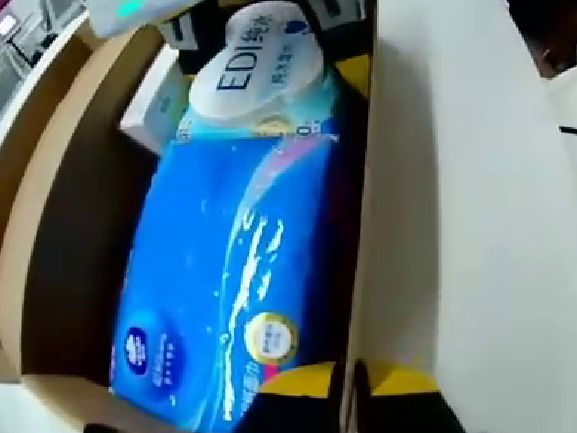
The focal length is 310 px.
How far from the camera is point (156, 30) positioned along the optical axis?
189 millimetres

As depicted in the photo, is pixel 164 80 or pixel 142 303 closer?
pixel 142 303

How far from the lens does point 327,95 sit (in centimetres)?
14.3

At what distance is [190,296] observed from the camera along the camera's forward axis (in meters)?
0.119

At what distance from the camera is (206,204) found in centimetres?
13.4

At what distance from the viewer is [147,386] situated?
111mm

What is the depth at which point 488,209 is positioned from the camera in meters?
0.153

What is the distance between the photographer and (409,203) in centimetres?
17.0

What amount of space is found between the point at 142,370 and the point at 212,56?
6.87 inches

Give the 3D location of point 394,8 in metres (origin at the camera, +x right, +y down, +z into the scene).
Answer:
(0.095, -0.209, 0.246)

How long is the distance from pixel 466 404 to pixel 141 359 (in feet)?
0.520

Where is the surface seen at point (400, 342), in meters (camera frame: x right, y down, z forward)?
(0.055, 0.065, 0.143)

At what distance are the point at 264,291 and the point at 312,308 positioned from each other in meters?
0.019

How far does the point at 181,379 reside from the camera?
10.7 cm

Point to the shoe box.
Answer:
[54, 237]

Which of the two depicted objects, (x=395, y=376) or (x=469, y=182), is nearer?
(x=395, y=376)

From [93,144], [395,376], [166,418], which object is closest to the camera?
[395,376]

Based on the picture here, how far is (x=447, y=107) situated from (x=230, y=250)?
172 mm
